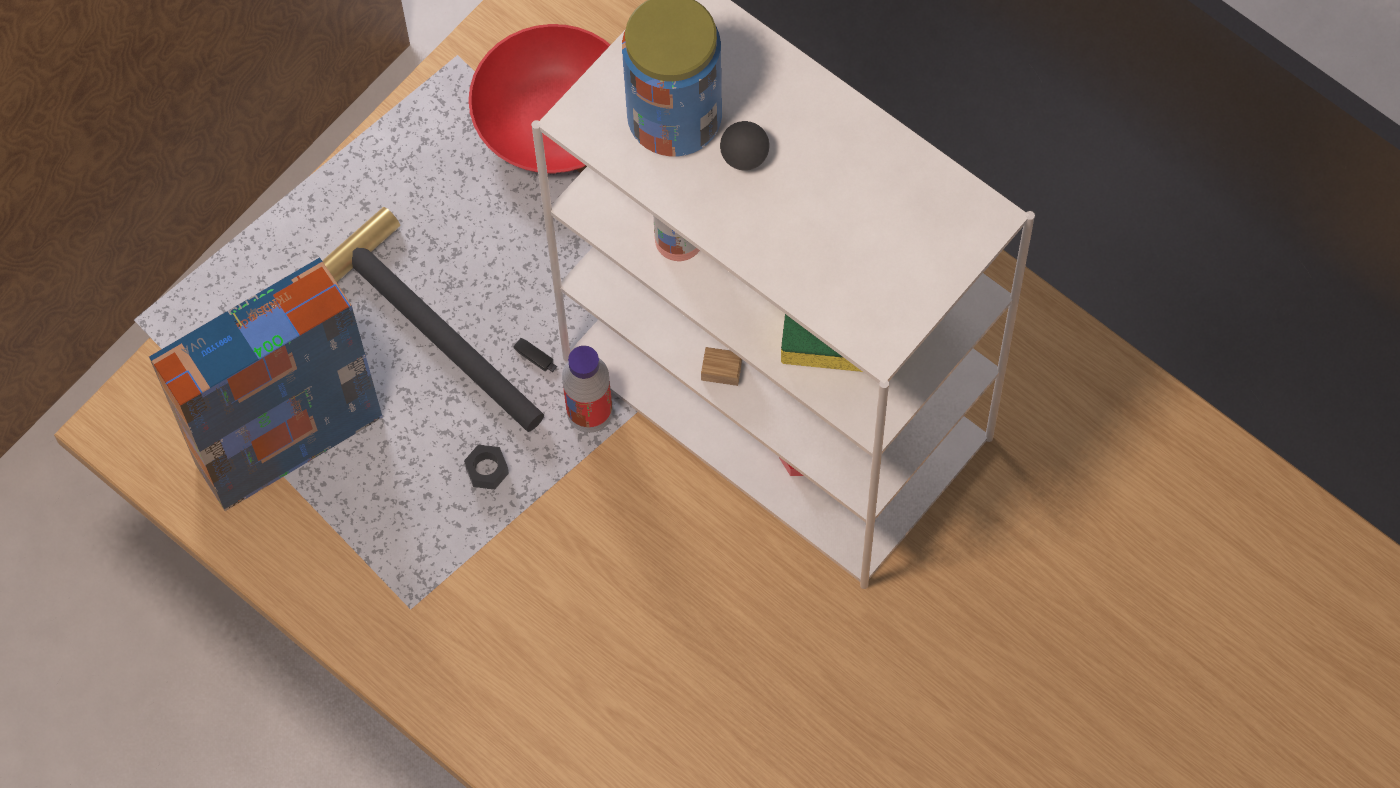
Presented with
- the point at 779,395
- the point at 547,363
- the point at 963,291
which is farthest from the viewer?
the point at 547,363

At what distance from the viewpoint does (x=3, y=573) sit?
400.8 centimetres

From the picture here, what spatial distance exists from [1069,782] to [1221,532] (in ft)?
0.995

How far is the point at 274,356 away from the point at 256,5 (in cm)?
88.5

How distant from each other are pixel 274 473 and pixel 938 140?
84.1 cm

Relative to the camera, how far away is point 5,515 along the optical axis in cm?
403.6

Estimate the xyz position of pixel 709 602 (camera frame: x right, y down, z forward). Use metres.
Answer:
(0.009, 0.207, 3.267)

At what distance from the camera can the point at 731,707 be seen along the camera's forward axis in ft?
10.583

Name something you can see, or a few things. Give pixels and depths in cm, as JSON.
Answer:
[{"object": "plug", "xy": [534, 355], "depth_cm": 336.1}, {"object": "bottle", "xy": [587, 390], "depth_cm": 324.2}]

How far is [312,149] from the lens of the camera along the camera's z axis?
421.9cm

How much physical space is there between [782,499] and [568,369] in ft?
0.836

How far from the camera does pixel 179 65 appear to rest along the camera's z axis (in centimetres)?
378.7

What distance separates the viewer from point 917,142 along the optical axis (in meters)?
2.871

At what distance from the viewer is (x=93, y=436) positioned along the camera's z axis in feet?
10.968

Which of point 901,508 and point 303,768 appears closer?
point 901,508

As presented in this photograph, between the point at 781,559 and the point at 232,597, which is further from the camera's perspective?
the point at 232,597

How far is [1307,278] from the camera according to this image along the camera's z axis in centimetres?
325.9

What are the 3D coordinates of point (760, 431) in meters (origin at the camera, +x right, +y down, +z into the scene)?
(0.058, 0.036, 3.141)
